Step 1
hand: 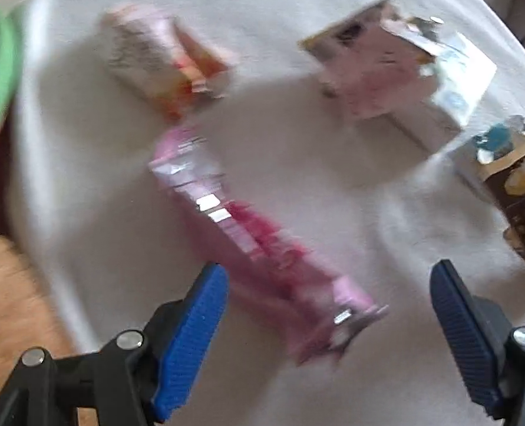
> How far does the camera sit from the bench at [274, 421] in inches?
around 6.8 inches
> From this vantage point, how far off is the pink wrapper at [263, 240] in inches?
around 6.7 inches
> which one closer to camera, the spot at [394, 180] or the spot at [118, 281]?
the spot at [118, 281]
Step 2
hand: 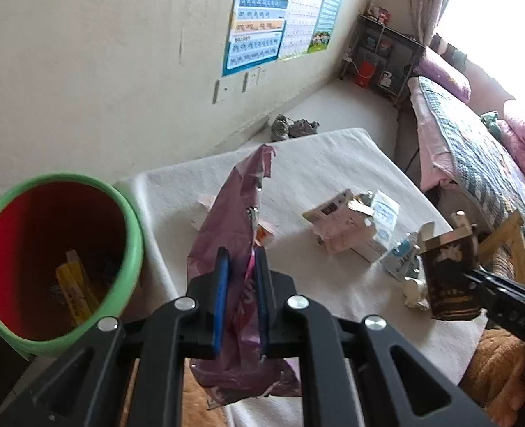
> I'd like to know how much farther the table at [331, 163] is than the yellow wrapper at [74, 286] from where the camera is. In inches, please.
around 5.8 inches
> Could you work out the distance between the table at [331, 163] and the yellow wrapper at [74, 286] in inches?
around 20.1 inches
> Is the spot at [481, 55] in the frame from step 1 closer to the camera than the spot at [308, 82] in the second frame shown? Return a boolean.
true
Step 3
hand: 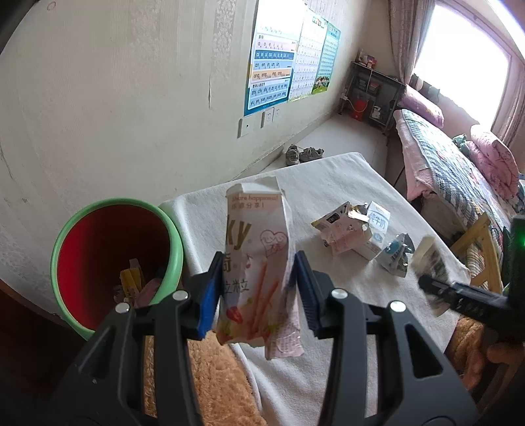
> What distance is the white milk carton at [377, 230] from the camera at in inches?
around 12.4 inches
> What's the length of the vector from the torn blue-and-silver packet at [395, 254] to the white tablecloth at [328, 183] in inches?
around 8.7 inches
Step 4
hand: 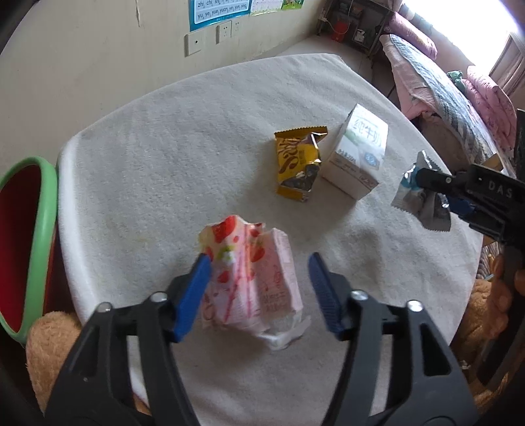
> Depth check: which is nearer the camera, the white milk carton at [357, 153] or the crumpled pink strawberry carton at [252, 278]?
the crumpled pink strawberry carton
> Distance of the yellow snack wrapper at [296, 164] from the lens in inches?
around 6.3 inches
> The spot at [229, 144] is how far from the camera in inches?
around 7.7 inches
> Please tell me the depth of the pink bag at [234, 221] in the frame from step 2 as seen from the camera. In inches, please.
around 4.8 inches
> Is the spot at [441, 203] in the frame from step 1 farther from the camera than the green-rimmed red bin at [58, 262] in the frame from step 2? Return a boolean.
false
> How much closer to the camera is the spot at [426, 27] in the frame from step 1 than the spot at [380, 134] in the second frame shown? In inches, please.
55.7 inches
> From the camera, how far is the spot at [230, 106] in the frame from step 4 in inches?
around 8.7 inches
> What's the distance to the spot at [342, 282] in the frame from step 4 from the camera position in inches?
around 3.3 inches
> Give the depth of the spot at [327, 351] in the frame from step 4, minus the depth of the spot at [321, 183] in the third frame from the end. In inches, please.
-11.4 inches
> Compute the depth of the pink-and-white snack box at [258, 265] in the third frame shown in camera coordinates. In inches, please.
around 3.8 inches
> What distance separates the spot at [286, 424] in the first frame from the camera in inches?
around 6.8 inches
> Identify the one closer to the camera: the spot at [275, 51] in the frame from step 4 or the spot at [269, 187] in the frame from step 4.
the spot at [269, 187] in the frame from step 4
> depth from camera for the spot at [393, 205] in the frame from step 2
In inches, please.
around 14.7 inches
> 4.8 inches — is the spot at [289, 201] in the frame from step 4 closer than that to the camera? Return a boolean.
false
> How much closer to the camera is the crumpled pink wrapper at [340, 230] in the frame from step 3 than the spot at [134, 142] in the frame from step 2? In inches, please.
11.0 inches
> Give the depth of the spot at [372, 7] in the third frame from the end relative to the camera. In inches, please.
around 70.9 inches
